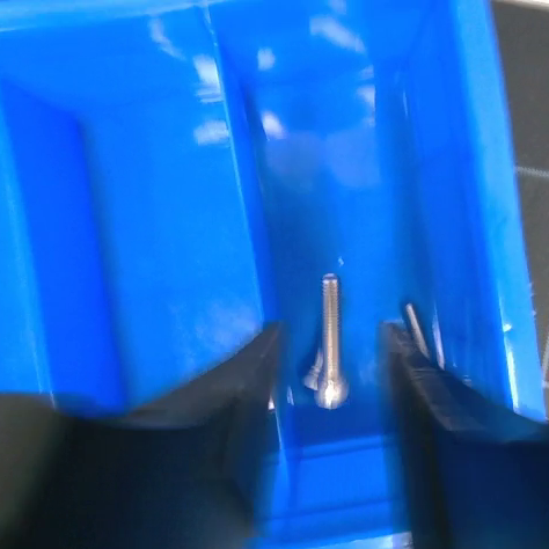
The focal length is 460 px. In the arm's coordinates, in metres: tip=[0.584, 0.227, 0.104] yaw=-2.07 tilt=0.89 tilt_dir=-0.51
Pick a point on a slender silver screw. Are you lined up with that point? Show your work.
Slender silver screw: pixel (331, 330)
Where the gripper would land if it went straight down: (330, 317)
Offset right in the picture ≈ 0.001 m
Offset up in the picture ≈ -0.006 m
Picture right, in the arm's axes = (cos(yaw), sin(yaw)) = (cos(-2.07), sin(-2.07)) = (-0.479, -0.878)
Picture up, in the arm's axes = (-sin(yaw), cos(yaw)) = (0.878, -0.479)
Move = offset right * picture right + offset up * picture up = 0.001 * (-0.479, -0.878) + (-0.006) * (0.878, -0.479) = (-0.006, 0.002) m
Goal = tip + move = (0.584, 0.227) + (-0.006, 0.002) = (0.578, 0.229) m
Length of the move = sqrt((-0.006)^2 + 0.002^2) = 0.006 m
Lined up (within 0.02 m)? 0.006 < 0.02, so yes
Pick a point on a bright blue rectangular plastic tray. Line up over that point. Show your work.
Bright blue rectangular plastic tray: pixel (482, 174)
Where the gripper would land if it went straight down: (330, 317)
Offset right in the picture ≈ 0.049 m
Offset up in the picture ≈ 0.052 m
Picture right, in the arm's axes = (cos(yaw), sin(yaw)) = (cos(-2.07), sin(-2.07)) = (-0.479, -0.878)
Picture up, in the arm's axes = (-sin(yaw), cos(yaw)) = (0.878, -0.479)
Move = offset right * picture right + offset up * picture up = 0.049 * (-0.479, -0.878) + 0.052 * (0.878, -0.479) = (0.022, -0.068) m
Goal = tip + move = (0.584, 0.227) + (0.022, -0.068) = (0.606, 0.159) m
Length of the move = sqrt(0.022^2 + (-0.068)^2) = 0.071 m
Lined up to begin with (within 0.02 m)? 0.071 >= 0.02, so no
